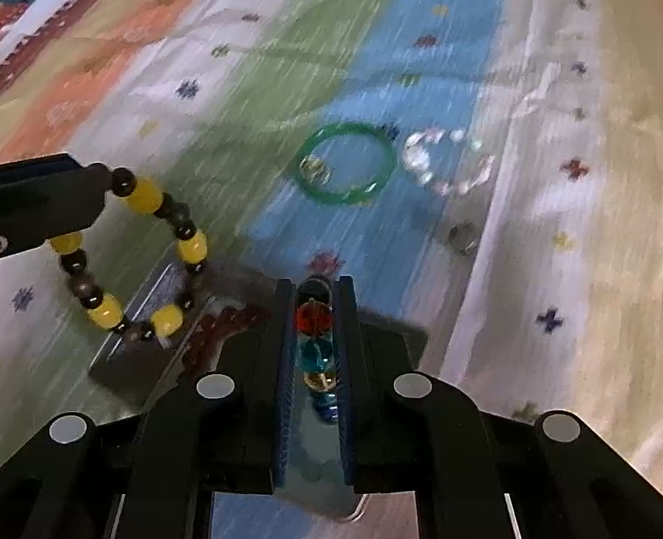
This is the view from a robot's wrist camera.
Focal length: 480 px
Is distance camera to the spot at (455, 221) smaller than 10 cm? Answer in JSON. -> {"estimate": false}
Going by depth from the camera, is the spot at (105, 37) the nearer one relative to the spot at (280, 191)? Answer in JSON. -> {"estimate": false}
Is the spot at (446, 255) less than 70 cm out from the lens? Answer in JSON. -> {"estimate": true}
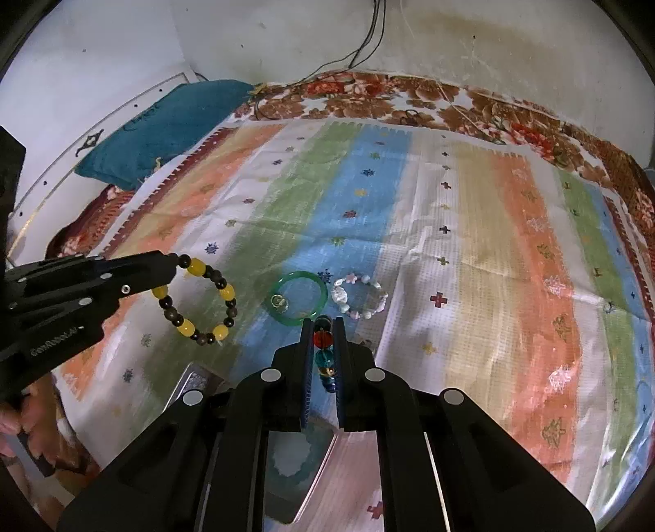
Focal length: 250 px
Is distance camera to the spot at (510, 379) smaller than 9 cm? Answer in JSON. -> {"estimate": false}
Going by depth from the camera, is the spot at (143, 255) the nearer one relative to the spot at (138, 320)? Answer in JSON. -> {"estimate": true}
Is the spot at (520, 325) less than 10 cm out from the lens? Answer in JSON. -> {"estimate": false}
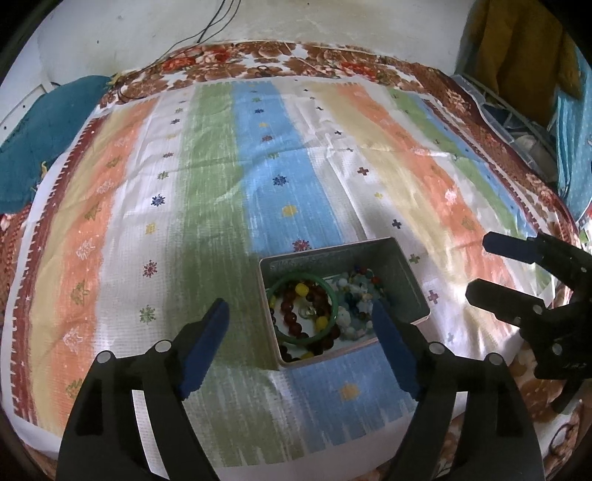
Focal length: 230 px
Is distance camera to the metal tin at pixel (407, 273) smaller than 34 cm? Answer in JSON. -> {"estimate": true}
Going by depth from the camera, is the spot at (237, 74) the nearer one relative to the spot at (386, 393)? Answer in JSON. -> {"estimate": false}
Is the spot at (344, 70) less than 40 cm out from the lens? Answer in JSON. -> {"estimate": false}
